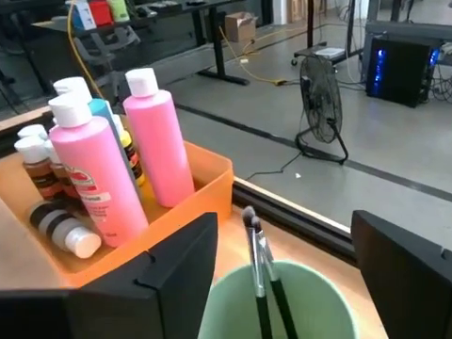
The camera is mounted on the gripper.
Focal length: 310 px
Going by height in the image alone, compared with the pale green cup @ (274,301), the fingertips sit higher.
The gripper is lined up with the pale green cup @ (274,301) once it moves 0 centimeters left and 8 centimeters down.
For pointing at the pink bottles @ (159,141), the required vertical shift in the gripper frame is down.
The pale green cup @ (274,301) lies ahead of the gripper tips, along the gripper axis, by 4 centimeters.
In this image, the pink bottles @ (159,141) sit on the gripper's left.
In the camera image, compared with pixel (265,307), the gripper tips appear higher.
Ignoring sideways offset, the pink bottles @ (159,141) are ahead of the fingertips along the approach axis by 22 centimeters.
